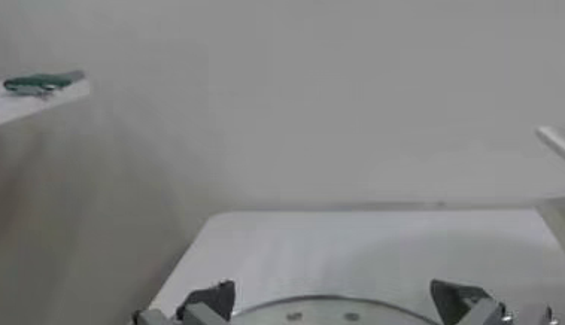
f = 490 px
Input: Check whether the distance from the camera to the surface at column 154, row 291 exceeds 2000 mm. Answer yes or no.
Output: No
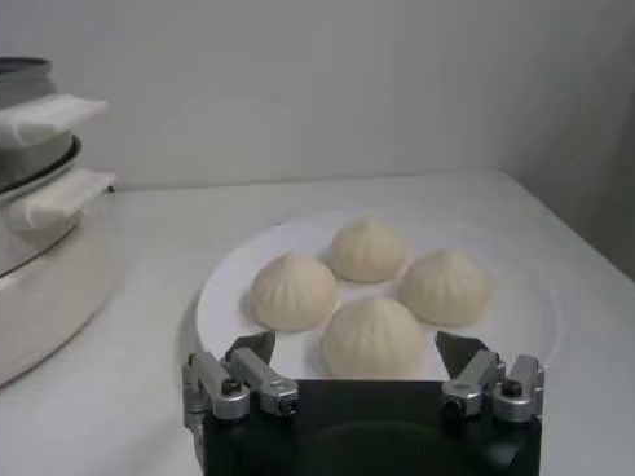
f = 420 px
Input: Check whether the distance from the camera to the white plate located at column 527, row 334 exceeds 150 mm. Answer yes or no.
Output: Yes
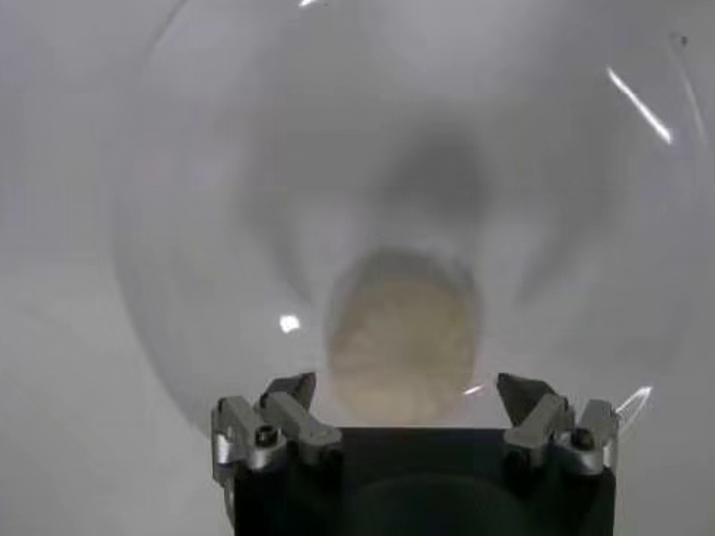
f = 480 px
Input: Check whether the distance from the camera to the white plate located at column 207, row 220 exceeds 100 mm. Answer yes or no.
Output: Yes
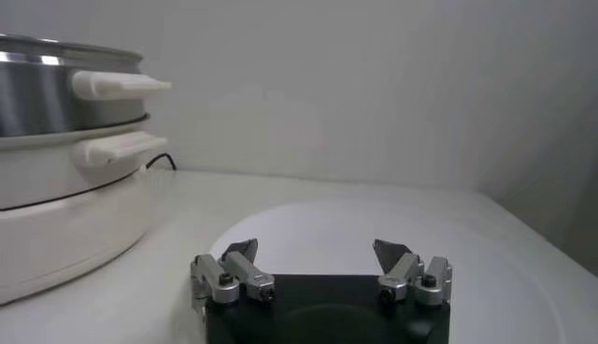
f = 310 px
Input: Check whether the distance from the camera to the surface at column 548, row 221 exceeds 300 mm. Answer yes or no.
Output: Yes
